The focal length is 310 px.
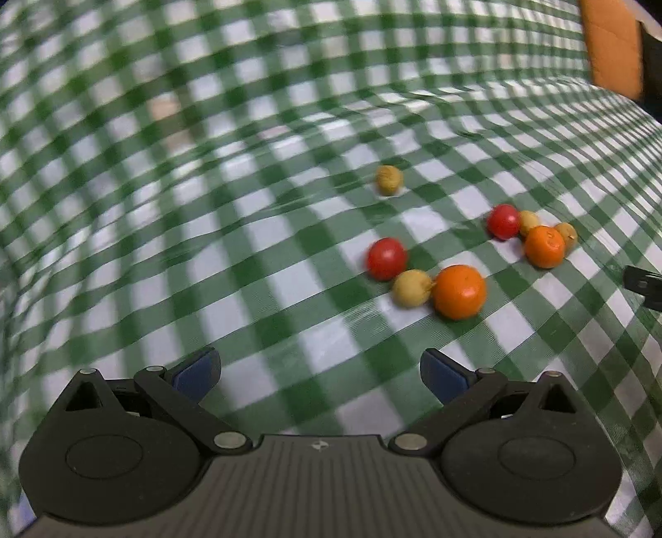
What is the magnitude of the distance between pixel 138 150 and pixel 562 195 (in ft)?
1.710

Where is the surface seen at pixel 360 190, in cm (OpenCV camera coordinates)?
(3.6, -8.2, 28.6)

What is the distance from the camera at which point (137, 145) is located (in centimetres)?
32.7

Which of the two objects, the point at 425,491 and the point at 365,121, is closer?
the point at 425,491

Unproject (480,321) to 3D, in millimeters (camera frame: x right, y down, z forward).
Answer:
(112, 32, 197)

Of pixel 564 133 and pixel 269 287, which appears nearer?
pixel 269 287

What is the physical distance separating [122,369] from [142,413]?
167mm

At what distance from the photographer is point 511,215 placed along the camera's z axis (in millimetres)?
230

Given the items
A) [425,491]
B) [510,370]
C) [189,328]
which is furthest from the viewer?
[189,328]

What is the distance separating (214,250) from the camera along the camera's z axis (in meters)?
0.265

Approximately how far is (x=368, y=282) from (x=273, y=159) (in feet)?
0.619

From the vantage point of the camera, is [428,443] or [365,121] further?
[365,121]

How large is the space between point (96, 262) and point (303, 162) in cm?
26.2

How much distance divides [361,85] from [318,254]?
0.311 meters

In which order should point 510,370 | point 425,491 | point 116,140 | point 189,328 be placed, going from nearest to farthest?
point 425,491 < point 510,370 < point 189,328 < point 116,140

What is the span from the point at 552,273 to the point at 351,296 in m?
0.175

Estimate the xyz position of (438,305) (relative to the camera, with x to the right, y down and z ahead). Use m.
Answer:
(0.079, 0.020, 0.201)

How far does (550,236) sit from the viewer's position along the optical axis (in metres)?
0.206

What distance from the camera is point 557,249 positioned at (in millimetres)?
202

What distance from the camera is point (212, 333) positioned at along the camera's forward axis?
0.217 meters

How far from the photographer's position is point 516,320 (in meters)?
0.193

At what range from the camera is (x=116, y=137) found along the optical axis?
0.306 metres

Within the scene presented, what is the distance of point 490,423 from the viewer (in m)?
0.060
